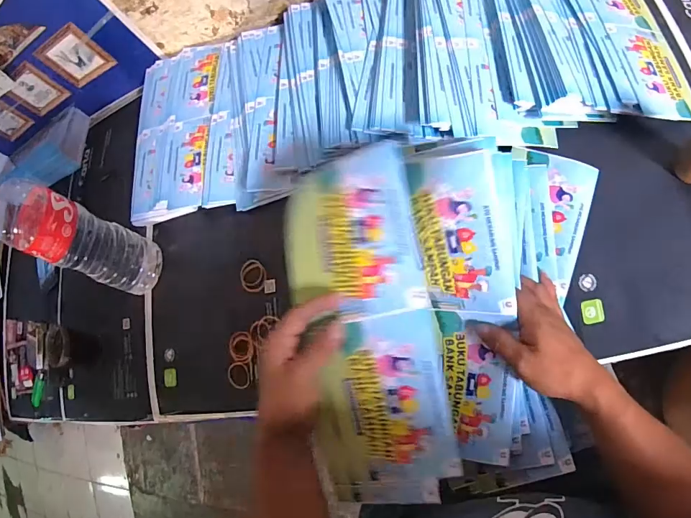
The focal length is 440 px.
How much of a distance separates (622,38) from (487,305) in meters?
0.41

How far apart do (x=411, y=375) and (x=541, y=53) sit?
16.21 inches

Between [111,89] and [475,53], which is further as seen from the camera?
[111,89]

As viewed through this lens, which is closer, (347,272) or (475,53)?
(347,272)

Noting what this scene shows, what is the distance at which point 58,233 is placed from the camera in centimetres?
45.7

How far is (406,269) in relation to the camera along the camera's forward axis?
0.38m

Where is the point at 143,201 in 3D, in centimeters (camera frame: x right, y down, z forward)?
(-31.6, -9.0, 62.9)

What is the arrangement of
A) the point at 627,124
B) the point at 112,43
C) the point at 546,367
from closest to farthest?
the point at 546,367 → the point at 627,124 → the point at 112,43

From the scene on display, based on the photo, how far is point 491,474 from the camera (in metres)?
0.41

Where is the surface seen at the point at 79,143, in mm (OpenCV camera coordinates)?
(-583, -246, 802)

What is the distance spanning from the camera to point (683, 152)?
383 mm

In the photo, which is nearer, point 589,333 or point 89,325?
point 589,333

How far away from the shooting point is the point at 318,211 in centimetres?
42.7

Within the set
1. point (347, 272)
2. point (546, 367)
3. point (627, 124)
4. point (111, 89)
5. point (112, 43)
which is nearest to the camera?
point (546, 367)

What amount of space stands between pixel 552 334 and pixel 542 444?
122 mm

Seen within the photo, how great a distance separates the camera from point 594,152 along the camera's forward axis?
0.47 meters

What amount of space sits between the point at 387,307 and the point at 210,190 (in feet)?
1.18

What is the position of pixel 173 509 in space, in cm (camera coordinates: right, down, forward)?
(-73.6, 95.0, 146.1)

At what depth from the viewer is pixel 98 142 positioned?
2.638ft

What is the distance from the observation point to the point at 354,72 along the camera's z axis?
0.56m

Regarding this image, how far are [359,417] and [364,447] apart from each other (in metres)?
0.03

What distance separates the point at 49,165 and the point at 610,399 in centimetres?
100.8

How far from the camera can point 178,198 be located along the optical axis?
0.63 m
